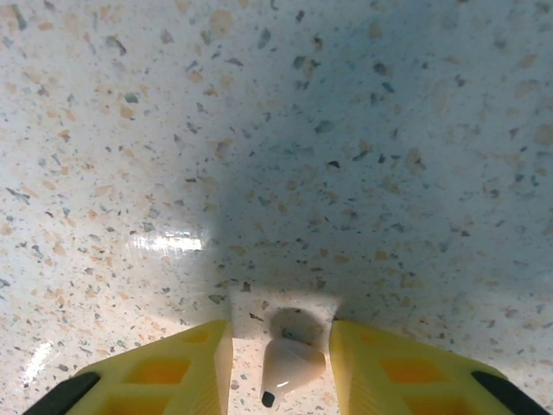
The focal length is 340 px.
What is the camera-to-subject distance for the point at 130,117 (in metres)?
0.075

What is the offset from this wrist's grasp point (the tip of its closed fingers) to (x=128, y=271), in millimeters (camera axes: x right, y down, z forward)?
(-43, -18, 1)

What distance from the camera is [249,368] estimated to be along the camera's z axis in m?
0.102

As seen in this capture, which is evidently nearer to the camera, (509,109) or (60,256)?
(509,109)

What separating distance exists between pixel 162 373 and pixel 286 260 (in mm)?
37

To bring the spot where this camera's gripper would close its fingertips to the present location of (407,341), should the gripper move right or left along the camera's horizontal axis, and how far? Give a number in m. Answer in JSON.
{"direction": "right", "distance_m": 0.028}

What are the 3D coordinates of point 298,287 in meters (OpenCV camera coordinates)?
(0.005, 0.020, 0.087)

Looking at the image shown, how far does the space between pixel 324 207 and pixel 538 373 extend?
7.1cm

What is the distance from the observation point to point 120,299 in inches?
3.90

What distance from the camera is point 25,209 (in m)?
0.091

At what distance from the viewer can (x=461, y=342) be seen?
0.086m

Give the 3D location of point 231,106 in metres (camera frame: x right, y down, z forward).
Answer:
(-0.010, -0.022, 0.071)

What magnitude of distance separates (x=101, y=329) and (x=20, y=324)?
31 mm

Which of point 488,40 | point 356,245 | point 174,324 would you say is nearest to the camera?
point 488,40

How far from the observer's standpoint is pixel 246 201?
0.079 meters

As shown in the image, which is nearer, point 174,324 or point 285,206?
point 285,206

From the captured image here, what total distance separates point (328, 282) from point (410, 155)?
1.43 inches

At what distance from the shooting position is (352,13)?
61mm

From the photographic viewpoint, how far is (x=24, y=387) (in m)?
0.126

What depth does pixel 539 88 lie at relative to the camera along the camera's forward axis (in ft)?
0.198

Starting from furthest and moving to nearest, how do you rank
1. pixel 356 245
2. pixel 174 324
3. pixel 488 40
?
1. pixel 174 324
2. pixel 356 245
3. pixel 488 40

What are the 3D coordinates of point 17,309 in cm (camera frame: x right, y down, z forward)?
(-8.4, 3.2, 10.8)

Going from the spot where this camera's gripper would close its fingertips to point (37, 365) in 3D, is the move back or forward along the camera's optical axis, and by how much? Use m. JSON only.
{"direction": "forward", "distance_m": 0.026}

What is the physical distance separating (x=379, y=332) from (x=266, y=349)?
0.032m

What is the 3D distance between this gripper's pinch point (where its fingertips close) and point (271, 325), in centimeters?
0.4

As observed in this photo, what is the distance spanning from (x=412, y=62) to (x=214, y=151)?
0.044 m

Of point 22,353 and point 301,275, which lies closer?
point 301,275
